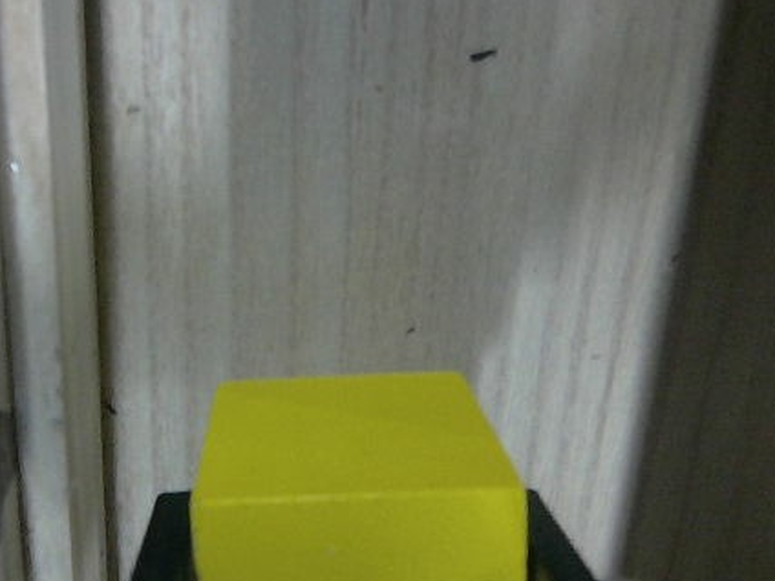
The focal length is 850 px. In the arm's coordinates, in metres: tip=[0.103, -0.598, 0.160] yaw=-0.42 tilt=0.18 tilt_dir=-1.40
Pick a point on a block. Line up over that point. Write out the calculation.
Block: pixel (359, 523)
Where the gripper would land: (346, 535)
Error right in the image ≈ -0.003 m
Error up in the image ≈ 0.023 m
Image right, in the arm's axes = (cos(yaw), sin(yaw)) = (cos(-0.42), sin(-0.42)) = (0.913, -0.408)
Image up, in the arm's axes = (-sin(yaw), cos(yaw)) = (0.408, 0.913)
Move = error right × image right + error up × image up = -0.003 × (0.913, -0.408) + 0.023 × (0.408, 0.913) = (0.007, 0.022) m
New position = tip + move = (0.103, -0.598) + (0.007, 0.022) = (0.110, -0.576) m
Distance to move = √(0.007² + 0.022²) = 0.023 m
Lined up already (within 0.02 m)? 0.023 ≥ 0.02, so no
